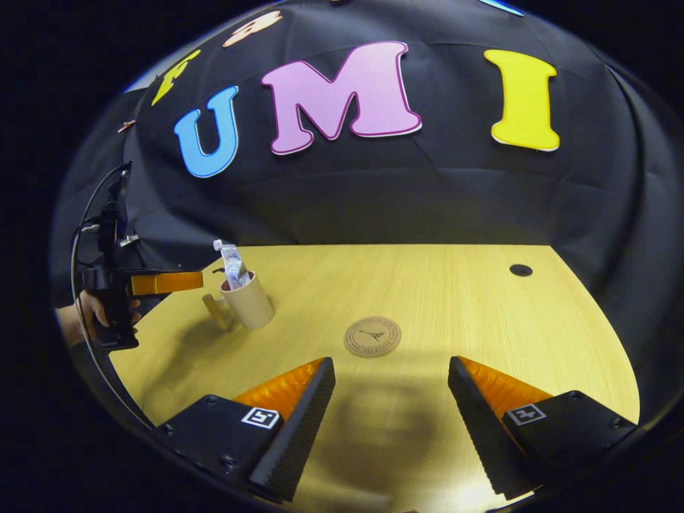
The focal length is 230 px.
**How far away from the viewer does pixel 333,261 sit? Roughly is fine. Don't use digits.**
Six hundred sixteen millimetres

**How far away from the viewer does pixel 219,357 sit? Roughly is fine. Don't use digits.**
Three hundred fifty millimetres

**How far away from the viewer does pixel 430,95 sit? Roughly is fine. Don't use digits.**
Three hundred thirty-one millimetres

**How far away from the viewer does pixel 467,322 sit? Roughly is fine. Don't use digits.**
Three hundred ten millimetres

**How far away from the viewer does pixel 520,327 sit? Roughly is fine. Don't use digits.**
Two hundred fifty-eight millimetres

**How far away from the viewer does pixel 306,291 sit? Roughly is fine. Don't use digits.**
Five hundred eight millimetres

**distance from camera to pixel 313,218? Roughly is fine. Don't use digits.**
Six hundred forty-seven millimetres

